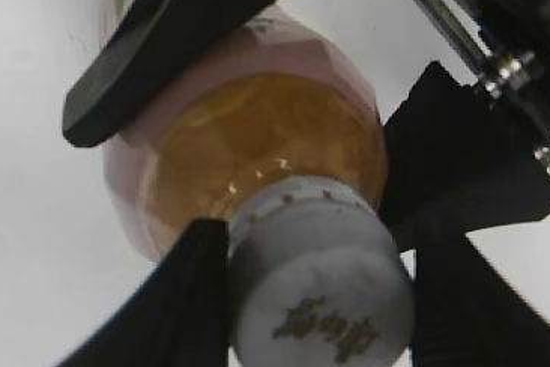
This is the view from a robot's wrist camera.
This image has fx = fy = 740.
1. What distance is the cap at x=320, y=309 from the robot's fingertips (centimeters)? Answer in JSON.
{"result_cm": 1.0}
